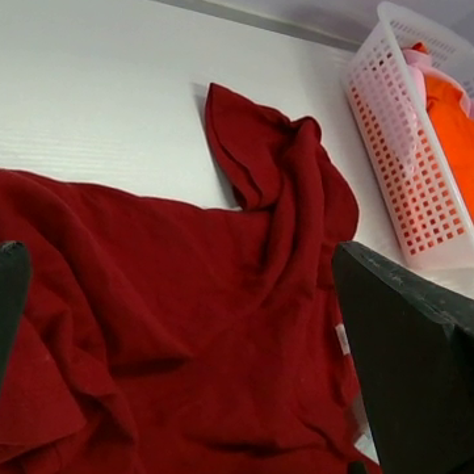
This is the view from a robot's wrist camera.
Distance between end-effector fingertips and the red cloth at (179, 372), in centimeters? Tell me briefly.
Answer: Measured at the fingertips, my distance to the red cloth at (179, 372) is 23.5 cm.
